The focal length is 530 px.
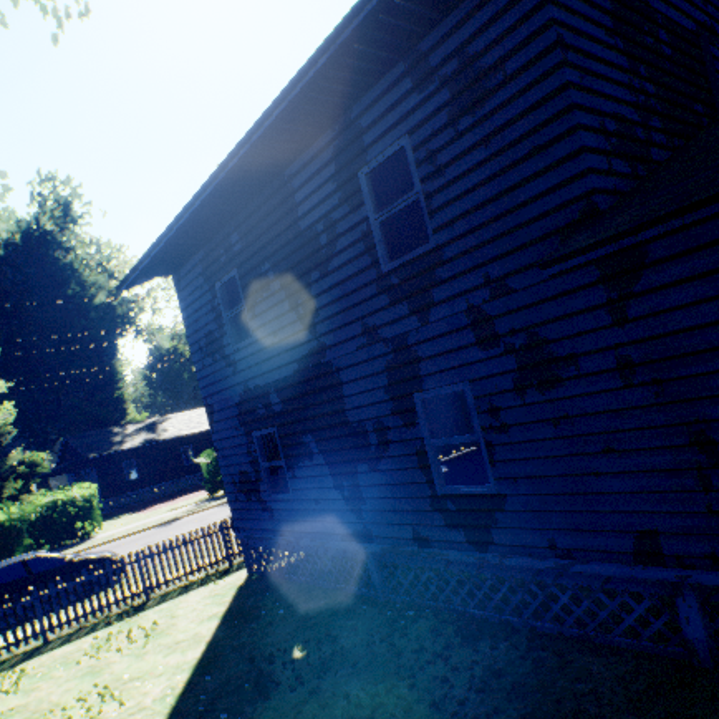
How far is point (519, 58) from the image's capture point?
6.64 m

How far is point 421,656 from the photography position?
7.12 m

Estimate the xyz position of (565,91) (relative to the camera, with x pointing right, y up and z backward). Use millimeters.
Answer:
(2130, 2793, -6317)

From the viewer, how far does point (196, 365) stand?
530 inches

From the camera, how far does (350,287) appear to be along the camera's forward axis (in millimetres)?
9011

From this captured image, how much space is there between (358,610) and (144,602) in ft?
20.8

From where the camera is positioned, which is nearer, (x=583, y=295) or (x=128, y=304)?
(x=583, y=295)

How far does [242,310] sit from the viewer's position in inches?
478

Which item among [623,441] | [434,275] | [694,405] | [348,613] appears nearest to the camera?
[694,405]

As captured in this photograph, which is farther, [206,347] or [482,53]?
[206,347]

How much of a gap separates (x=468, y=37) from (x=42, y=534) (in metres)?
27.4

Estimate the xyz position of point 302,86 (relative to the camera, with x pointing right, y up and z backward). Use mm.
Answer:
(-809, 3564, -7429)

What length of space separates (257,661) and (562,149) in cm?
815

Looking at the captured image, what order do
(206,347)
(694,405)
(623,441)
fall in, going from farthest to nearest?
(206,347) → (623,441) → (694,405)

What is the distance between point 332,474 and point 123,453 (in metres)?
34.8

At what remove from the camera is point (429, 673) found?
6651 mm

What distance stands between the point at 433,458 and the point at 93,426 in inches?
2307

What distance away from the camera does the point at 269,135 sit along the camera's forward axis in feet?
27.2

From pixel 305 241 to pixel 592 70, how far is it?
4740mm

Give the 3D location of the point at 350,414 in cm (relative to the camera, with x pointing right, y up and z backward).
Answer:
(-20, -101, -940)

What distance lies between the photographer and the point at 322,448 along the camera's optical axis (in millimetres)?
10104

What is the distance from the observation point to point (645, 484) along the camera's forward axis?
6.10m
